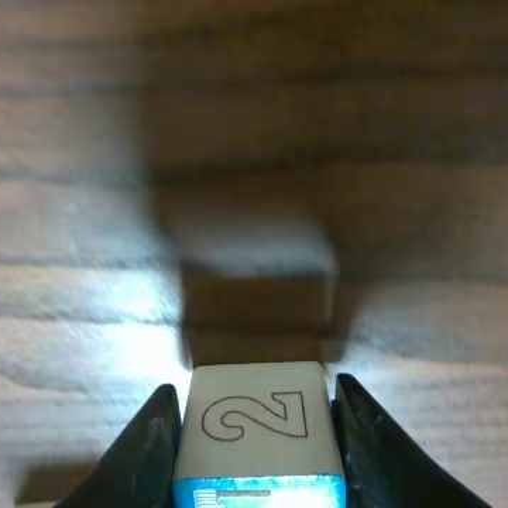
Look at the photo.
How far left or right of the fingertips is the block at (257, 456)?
Around 0.1 inches to the right.
